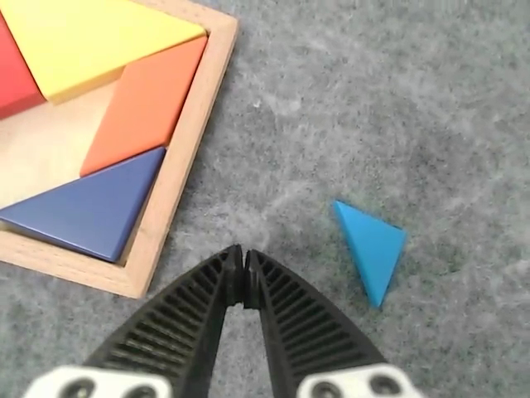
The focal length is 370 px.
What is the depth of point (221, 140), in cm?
16.1
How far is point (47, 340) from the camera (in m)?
0.143
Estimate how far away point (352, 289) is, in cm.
16.3
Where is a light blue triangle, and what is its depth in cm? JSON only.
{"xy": [373, 245], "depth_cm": 16.0}
